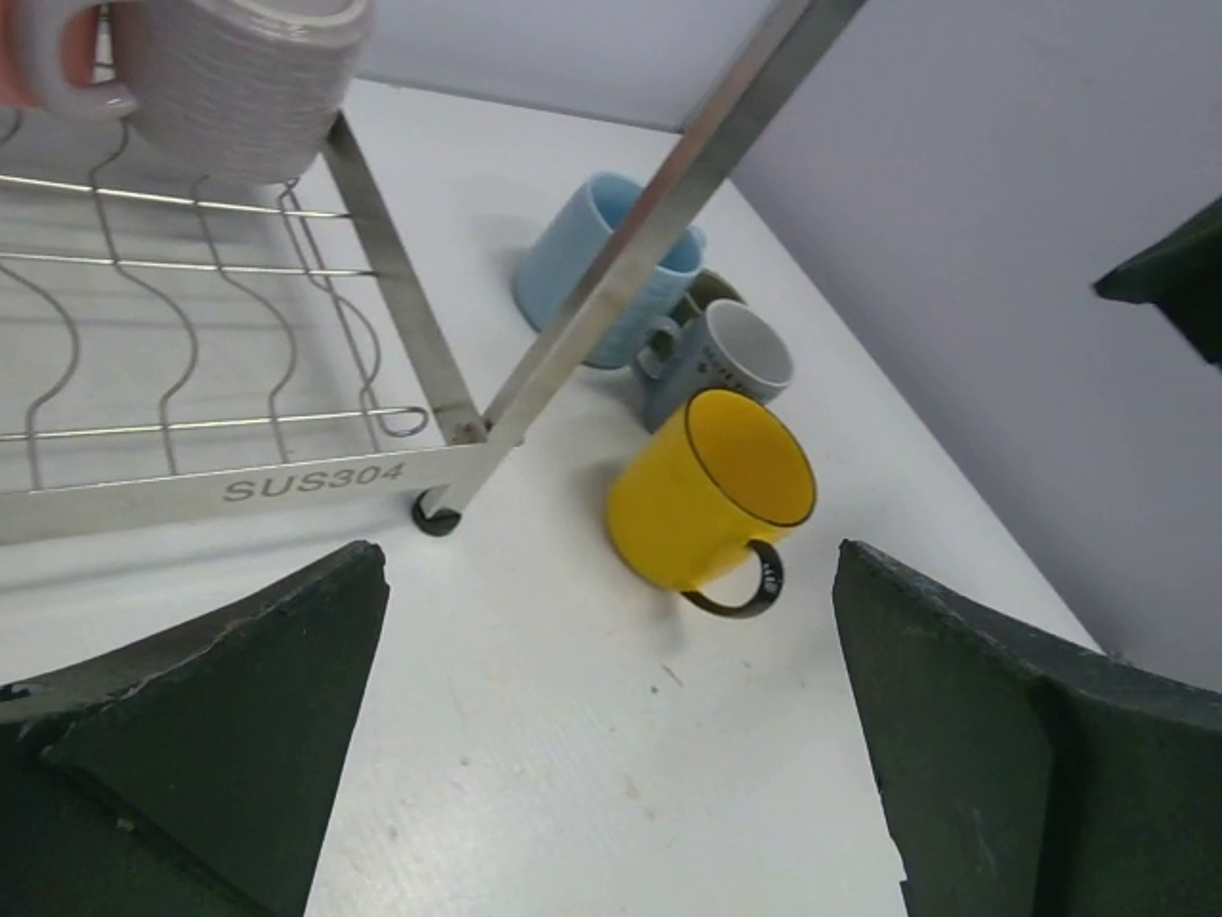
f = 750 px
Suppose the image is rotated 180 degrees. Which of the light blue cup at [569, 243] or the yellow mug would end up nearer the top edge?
the yellow mug
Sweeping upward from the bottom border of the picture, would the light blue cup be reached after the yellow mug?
yes
